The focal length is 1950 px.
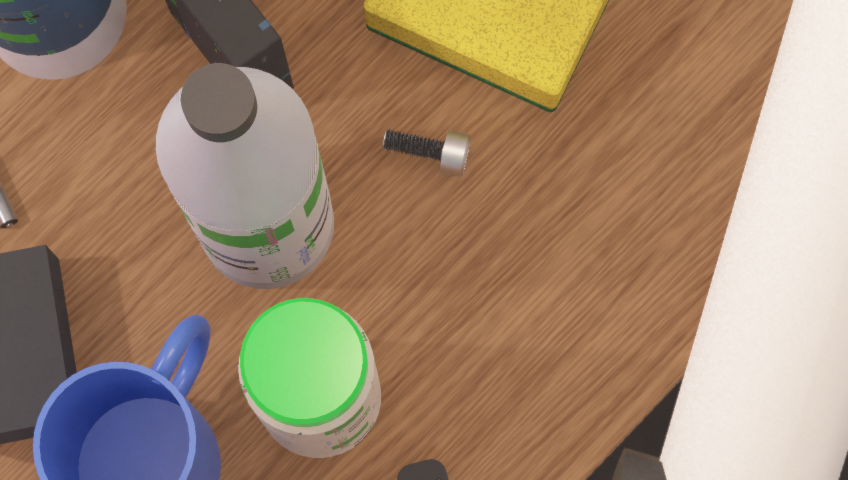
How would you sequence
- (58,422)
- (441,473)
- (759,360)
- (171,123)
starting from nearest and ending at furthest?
(759,360) → (171,123) → (58,422) → (441,473)

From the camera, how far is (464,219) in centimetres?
100.2

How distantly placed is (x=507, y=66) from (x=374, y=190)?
0.095m

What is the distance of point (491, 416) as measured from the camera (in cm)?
98.0

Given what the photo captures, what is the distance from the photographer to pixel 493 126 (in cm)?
101.3

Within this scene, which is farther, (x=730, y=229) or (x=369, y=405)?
(x=369, y=405)

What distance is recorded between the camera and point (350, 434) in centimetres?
92.5

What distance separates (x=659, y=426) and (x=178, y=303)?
0.845m

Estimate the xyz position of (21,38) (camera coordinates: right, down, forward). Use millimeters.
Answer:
(-198, -99, 957)

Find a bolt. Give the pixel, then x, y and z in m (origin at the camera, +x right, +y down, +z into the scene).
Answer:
(432, 149), at (0.004, -0.046, 0.994)

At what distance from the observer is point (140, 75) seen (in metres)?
1.022

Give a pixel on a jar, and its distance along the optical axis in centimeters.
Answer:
(310,377), 86.5 centimeters

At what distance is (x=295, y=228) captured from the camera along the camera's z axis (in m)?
0.900

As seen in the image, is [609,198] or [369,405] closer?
[369,405]

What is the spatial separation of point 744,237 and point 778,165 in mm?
24

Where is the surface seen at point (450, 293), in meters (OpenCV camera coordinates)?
(0.014, 0.027, 0.994)

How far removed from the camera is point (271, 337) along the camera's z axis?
2.851 feet

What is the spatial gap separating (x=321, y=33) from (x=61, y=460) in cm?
26.3

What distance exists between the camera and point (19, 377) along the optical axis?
3.125 feet
